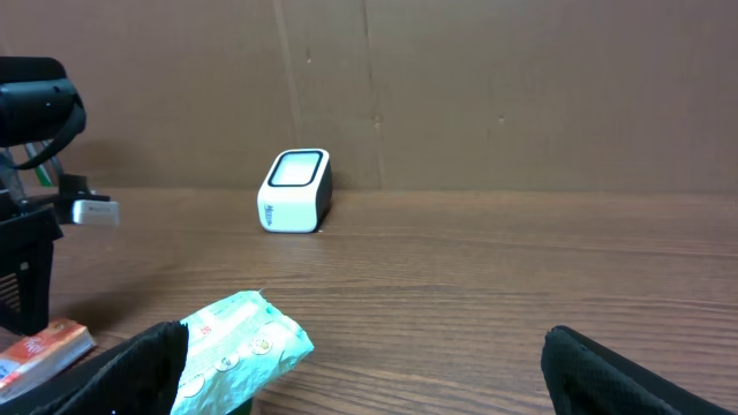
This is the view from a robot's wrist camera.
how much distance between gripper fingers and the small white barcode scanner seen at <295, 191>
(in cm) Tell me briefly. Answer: 44.1 cm from the fingertips.
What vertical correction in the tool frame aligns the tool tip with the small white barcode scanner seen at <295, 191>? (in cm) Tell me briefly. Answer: It's 12.8 cm down in the gripper's frame.
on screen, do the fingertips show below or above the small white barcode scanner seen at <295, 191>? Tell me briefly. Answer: The fingertips appear below the small white barcode scanner seen at <295, 191> in the image.
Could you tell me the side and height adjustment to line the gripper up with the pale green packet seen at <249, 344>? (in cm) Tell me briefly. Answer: Slide 6.9 cm to the left and 9.5 cm down.
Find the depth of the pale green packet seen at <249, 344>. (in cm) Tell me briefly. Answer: Somewhere near 22.1 cm.
